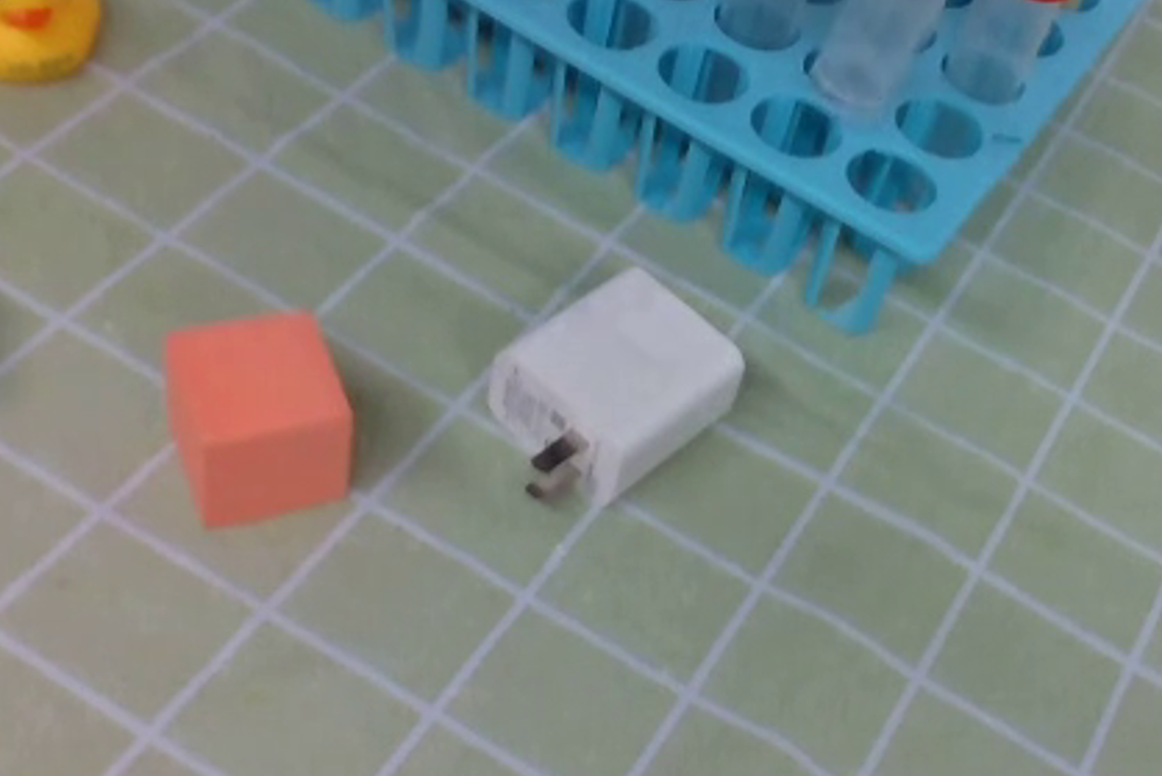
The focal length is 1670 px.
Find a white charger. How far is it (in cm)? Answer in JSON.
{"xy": [610, 385], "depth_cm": 43.2}
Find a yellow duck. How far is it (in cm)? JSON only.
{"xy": [9, 4], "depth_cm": 47.0}
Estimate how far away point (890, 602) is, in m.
0.445
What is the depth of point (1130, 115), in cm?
59.6
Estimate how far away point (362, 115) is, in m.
0.508
